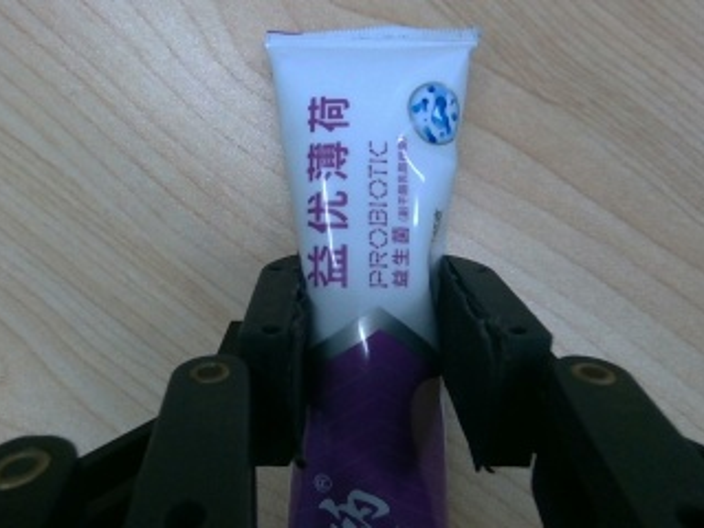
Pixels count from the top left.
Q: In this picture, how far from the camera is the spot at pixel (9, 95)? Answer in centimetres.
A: 11 cm
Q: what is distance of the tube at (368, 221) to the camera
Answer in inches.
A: 3 in
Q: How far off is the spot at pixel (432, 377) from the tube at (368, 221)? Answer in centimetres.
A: 3 cm
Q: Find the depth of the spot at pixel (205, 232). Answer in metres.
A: 0.11 m
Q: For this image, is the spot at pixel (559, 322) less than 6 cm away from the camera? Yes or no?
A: no
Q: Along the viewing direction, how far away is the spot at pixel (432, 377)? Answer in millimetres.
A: 84 mm
